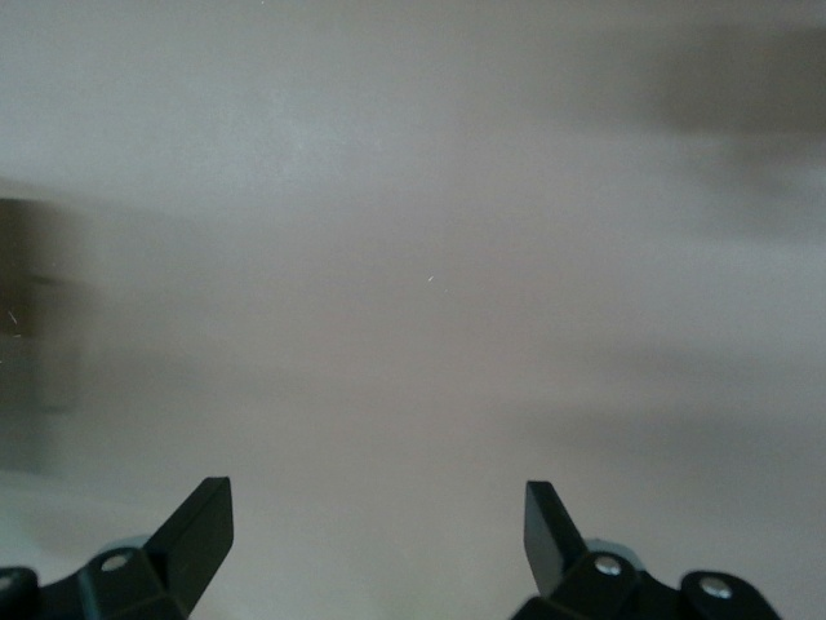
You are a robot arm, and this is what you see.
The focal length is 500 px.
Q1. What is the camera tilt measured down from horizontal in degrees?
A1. 77°

